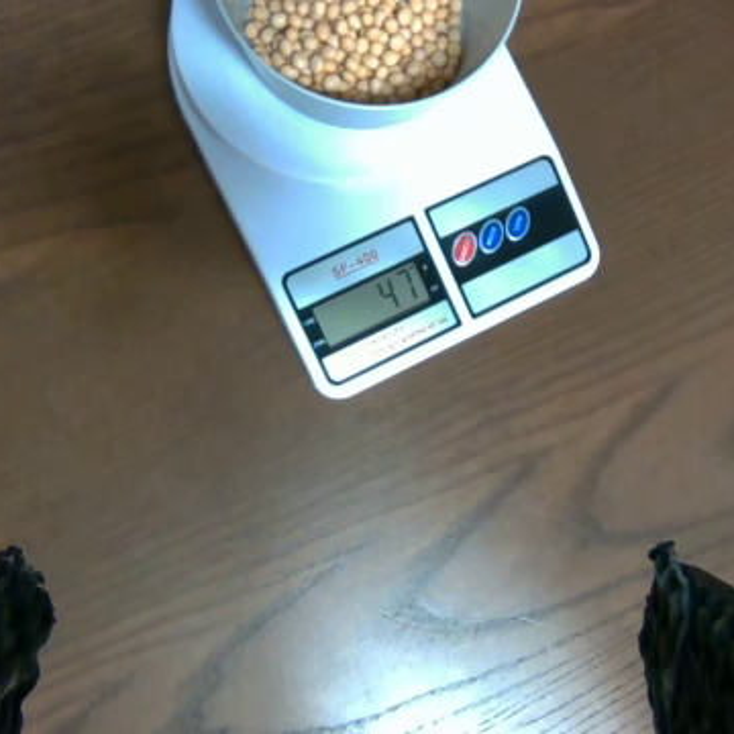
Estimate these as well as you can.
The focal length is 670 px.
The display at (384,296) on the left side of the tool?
no
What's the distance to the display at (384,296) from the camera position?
303 mm
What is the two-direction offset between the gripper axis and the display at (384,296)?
right 14 mm, then down 33 mm
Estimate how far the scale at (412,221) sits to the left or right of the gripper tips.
right 27 mm
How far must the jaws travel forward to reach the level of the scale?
232 mm
